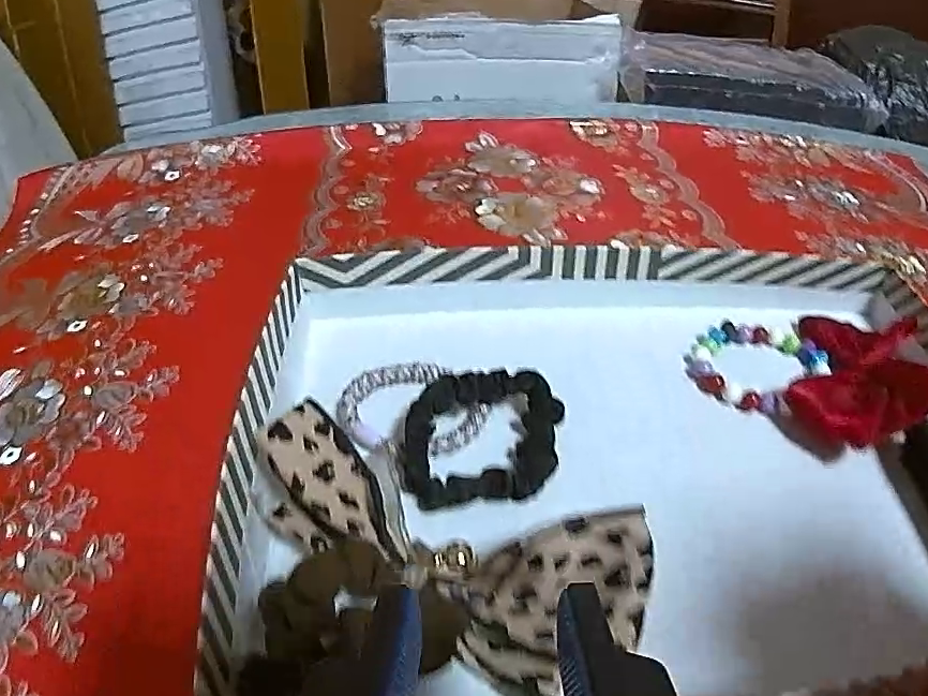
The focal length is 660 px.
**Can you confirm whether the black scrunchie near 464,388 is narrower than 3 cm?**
no

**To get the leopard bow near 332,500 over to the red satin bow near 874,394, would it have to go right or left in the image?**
right

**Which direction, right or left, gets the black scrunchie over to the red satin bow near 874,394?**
right

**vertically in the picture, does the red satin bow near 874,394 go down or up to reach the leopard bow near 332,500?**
down

